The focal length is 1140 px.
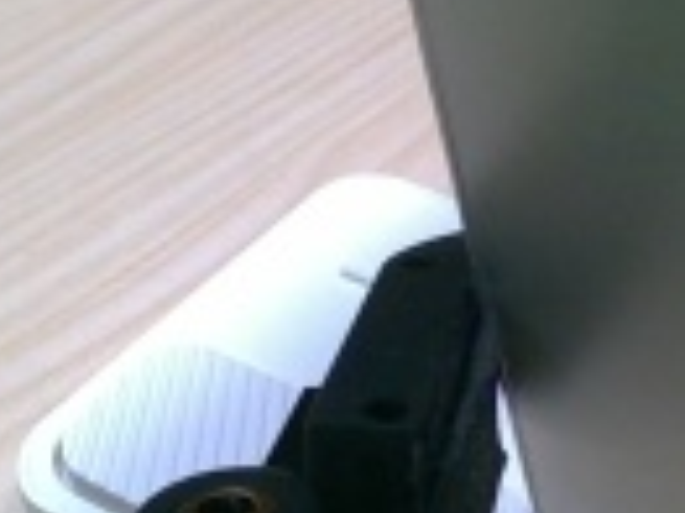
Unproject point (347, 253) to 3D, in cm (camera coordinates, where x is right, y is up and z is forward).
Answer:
(0.3, 0.1, 26.3)

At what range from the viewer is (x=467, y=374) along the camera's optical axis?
3.44 inches

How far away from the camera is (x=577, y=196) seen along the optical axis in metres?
0.07

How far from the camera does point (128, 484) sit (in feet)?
0.72

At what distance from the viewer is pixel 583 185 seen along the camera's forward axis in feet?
0.23

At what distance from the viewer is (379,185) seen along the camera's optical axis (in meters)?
0.28

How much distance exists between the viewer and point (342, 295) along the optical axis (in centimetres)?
25.3

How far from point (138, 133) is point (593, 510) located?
23.3cm

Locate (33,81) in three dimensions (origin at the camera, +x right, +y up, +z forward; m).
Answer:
(-0.085, 0.050, 0.353)

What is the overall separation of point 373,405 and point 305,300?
0.17m

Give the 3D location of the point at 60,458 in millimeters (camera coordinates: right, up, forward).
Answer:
(-50, -38, 227)

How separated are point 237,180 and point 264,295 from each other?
6.8cm

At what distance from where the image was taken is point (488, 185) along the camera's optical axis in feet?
0.25

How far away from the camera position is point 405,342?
0.290 ft

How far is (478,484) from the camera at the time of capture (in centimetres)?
9.3
